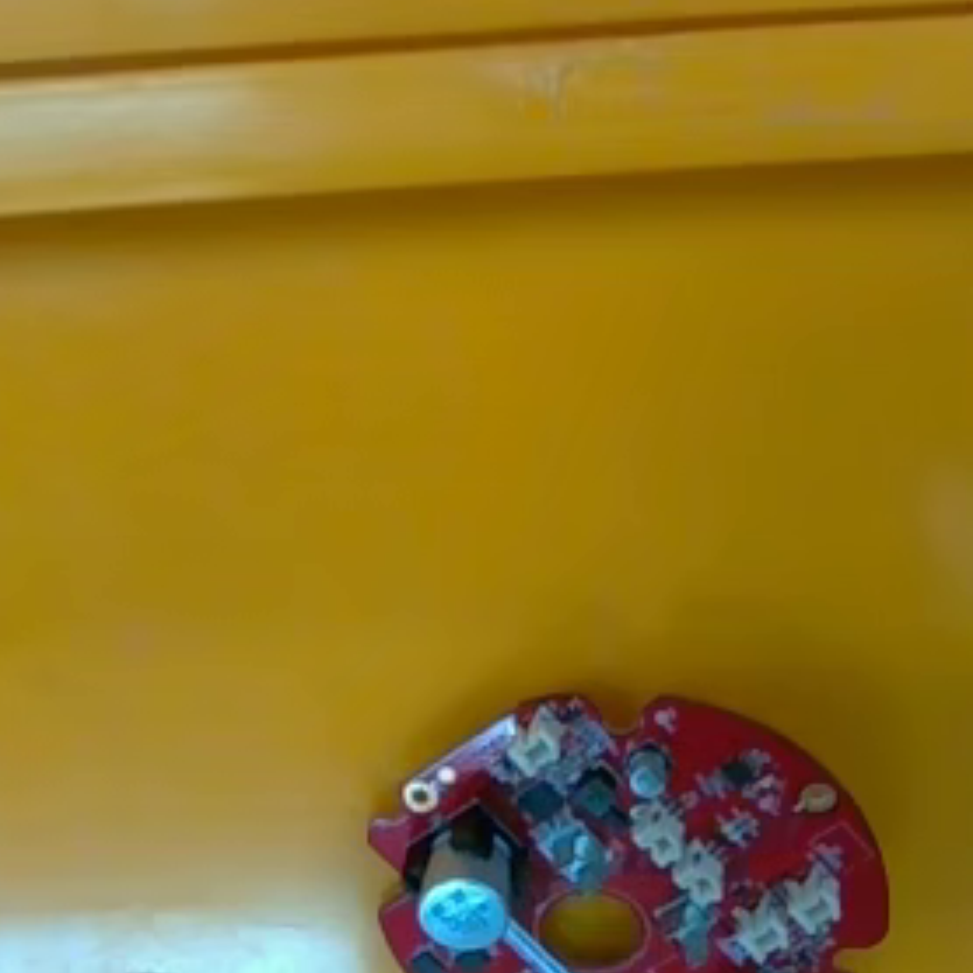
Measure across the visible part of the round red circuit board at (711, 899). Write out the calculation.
Physical size: about 8.9 cm
Edge pixels: (393, 899), (887, 899)
Size in pixels = 887 - 393 = 494 px
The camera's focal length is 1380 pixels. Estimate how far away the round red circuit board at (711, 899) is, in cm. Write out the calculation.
Depth = focal length * physical size / size in pixels = 1380 * 8.9 / 494 = 24.9 cm
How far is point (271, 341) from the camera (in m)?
0.228
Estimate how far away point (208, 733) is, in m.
0.251
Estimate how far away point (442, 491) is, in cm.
23.6
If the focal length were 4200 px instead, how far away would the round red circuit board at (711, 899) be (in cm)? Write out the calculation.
Depth = focal length * physical size / size in pixels = 4200 * 8.9 / 494 = 75.7 cm
